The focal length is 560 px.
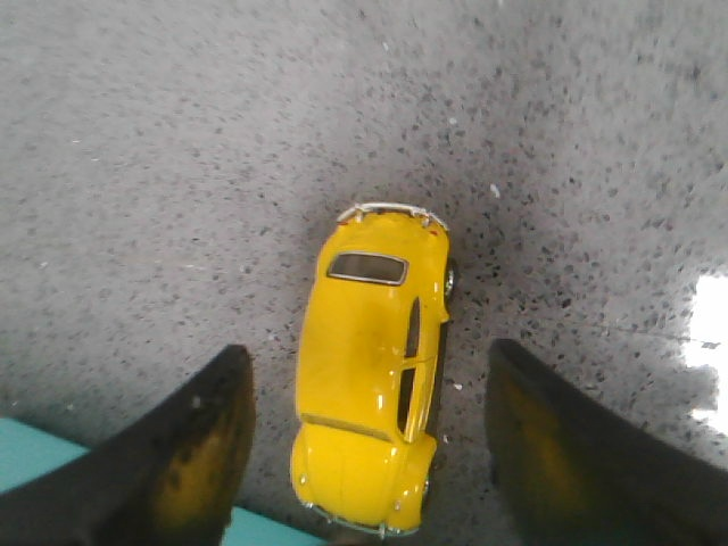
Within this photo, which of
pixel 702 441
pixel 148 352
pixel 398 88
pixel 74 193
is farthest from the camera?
pixel 74 193

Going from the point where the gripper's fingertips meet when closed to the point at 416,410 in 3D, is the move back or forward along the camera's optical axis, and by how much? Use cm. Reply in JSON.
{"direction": "forward", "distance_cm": 5.7}

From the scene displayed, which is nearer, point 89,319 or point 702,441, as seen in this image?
point 702,441

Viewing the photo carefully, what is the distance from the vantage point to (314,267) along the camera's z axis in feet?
0.728

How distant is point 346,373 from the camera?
17.0 centimetres

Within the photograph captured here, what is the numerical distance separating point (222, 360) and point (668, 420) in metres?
0.143

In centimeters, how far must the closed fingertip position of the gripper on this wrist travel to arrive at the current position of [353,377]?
5.3

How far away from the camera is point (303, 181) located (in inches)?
8.93

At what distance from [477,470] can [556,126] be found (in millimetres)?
121

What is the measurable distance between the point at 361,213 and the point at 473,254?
0.140 feet

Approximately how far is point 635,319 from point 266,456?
0.475 feet

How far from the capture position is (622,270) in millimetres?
182

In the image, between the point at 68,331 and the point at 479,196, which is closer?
the point at 479,196

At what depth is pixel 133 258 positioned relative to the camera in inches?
10.05

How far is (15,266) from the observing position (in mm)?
283

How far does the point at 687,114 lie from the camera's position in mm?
179

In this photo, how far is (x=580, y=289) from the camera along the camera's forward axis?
186 mm

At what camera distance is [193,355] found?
23.9 cm

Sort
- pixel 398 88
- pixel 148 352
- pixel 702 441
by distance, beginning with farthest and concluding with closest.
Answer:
pixel 148 352 > pixel 398 88 > pixel 702 441

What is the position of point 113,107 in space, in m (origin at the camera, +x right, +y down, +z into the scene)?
(-0.119, -0.067, 0.267)

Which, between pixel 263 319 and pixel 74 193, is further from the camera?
pixel 74 193

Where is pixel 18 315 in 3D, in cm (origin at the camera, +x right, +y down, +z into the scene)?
(-17.1, 3.2, 27.9)

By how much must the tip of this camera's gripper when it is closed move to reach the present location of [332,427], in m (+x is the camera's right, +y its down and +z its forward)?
(-0.009, 0.022, 0.057)

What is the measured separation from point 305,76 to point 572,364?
0.150 m

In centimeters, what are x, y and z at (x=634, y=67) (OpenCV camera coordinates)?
(8.8, -6.0, 18.6)

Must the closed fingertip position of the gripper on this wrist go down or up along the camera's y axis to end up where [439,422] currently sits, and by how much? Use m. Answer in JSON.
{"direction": "down", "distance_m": 0.028}

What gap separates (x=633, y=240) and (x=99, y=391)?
23.0 cm
